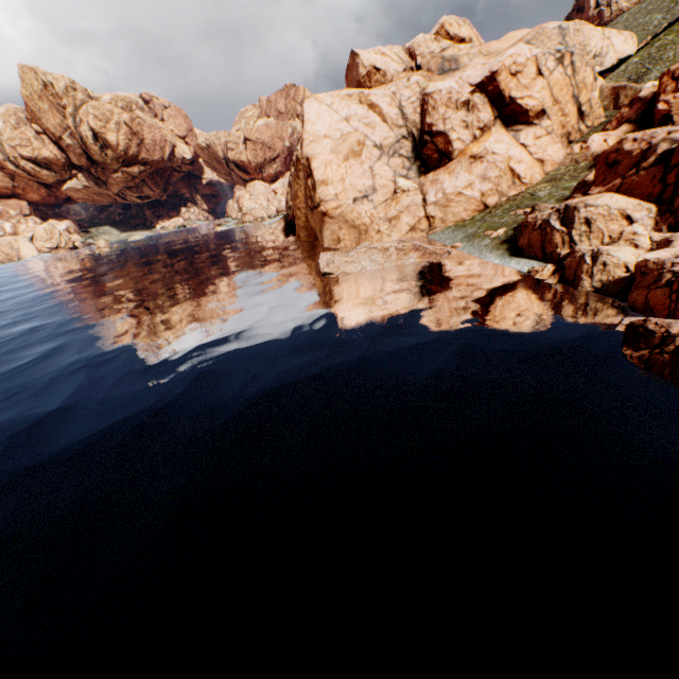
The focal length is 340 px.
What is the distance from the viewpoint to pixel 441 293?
24.0 meters

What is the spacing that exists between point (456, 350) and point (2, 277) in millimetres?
90999

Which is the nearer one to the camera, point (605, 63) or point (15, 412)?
point (15, 412)

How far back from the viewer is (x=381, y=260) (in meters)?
32.8

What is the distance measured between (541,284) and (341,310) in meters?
13.6

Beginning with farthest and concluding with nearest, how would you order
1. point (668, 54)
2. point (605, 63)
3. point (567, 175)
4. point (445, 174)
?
1. point (605, 63)
2. point (668, 54)
3. point (445, 174)
4. point (567, 175)

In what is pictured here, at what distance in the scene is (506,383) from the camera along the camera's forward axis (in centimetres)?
1366

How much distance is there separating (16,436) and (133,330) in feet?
40.8

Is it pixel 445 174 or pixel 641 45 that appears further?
pixel 641 45

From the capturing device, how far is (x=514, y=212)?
36062mm

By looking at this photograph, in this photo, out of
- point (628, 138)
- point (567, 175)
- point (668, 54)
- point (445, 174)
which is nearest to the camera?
point (628, 138)

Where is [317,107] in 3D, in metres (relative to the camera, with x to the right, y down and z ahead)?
(-3.09, -32.97, 48.28)

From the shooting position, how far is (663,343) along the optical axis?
13.1 metres

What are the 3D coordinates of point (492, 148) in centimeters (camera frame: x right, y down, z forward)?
(1985, -2480, 4397)

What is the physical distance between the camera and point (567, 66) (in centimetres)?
4569

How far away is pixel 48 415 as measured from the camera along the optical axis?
16531 millimetres

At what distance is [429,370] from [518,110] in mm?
48693

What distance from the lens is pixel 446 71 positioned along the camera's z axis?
53031 mm

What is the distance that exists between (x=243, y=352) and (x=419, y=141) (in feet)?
155

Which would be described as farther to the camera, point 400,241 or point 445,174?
point 445,174

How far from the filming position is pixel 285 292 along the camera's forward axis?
98.2ft

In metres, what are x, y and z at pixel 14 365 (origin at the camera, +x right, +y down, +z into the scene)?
(-22.31, 1.78, 23.30)

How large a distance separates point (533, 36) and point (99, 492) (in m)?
68.4
